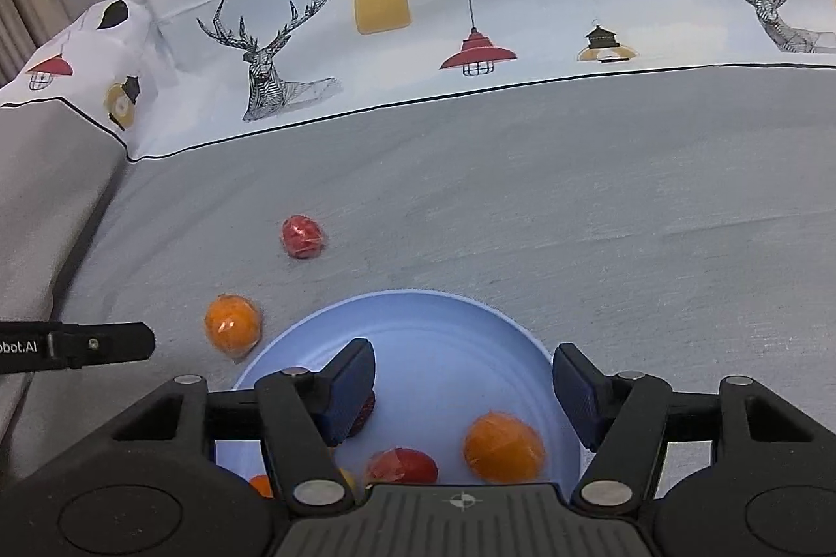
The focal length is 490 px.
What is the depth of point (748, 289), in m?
0.272
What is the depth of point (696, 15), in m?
0.487
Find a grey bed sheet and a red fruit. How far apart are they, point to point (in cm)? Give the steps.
Grey bed sheet: at (792, 227), depth ~ 29.4 cm
Red fruit: at (303, 239), depth ~ 34.9 cm
Gap across the image ~ 35.5 cm
Depth gap = 34.9 - 29.4 = 5.5 cm
Total distance = sqrt(gap across the image**2 + depth gap**2) = sqrt(35.5**2 + 5.5**2) = 35.9 cm
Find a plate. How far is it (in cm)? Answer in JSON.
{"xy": [452, 360], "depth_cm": 27.4}
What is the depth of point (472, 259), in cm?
33.0
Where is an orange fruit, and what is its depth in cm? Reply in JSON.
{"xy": [502, 449], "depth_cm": 21.2}
